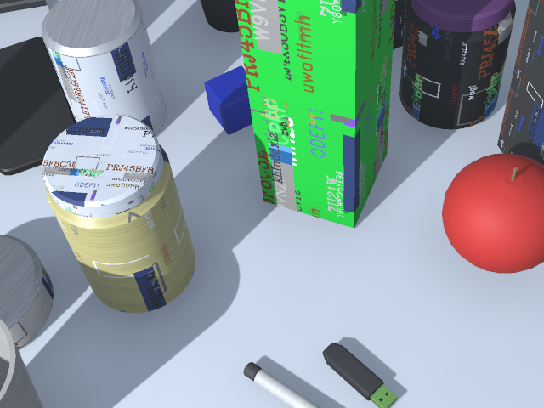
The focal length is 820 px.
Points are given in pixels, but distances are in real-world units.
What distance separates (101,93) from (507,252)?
30.5 centimetres

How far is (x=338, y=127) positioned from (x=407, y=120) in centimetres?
15.6

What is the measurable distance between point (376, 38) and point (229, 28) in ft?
0.845

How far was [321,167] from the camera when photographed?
549 mm

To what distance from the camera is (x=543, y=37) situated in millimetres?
510

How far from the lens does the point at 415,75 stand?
606mm

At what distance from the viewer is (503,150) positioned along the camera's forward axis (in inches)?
24.31

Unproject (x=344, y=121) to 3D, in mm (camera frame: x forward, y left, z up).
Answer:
(502, -45, 50)

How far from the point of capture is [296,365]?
0.531 m

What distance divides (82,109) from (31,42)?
0.151 metres

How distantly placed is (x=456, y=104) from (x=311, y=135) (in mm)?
142

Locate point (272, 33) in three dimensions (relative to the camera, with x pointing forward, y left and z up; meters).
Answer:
(0.467, 0.000, 0.098)

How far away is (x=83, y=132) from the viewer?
19.45 inches

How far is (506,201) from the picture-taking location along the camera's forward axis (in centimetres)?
50.9

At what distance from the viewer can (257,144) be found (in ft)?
1.826

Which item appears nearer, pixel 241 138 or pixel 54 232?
pixel 54 232

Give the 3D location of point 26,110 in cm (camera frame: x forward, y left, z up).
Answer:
(67.7, 20.6, 7.9)

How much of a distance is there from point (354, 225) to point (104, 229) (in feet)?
0.639

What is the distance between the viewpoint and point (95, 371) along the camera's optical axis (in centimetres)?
53.9
